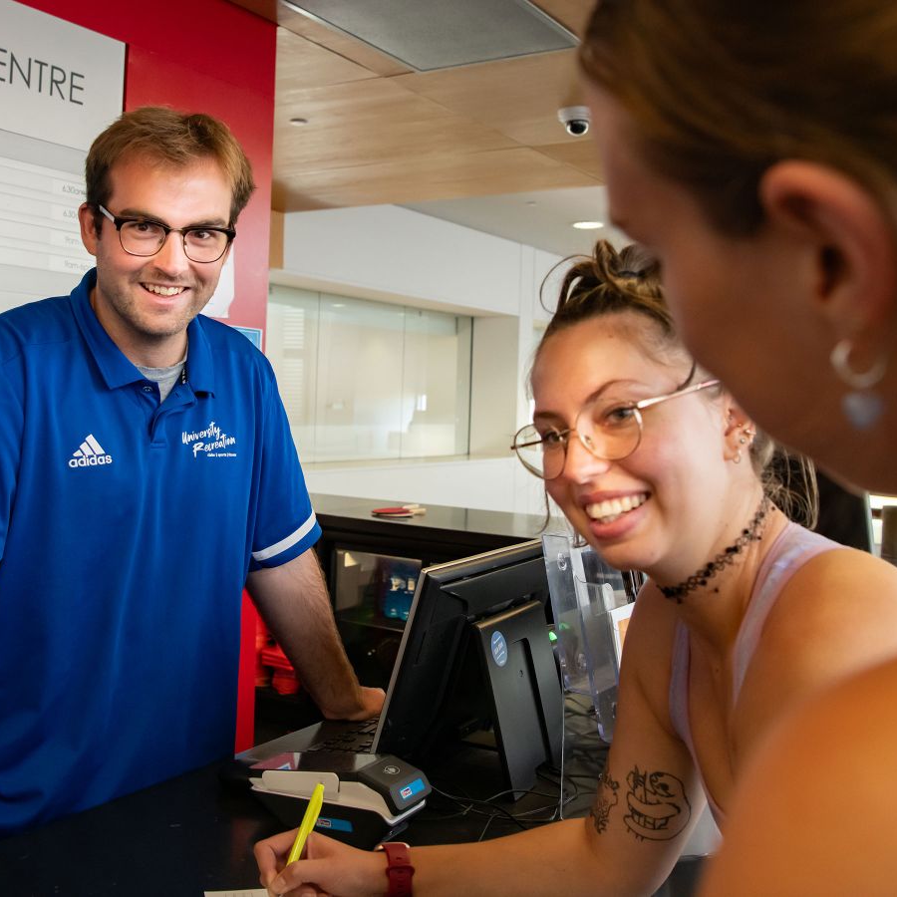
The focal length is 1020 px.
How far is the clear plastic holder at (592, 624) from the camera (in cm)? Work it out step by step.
Endpoints: (572, 534), (604, 741)
Real span ≈ 38.8 cm
Span in pixels = √((604 - 572)² + (741 - 534)²) = 209 px
Depth = focal length × real span / span in pixels = 1020 × 38.8 / 209 = 189.4 cm
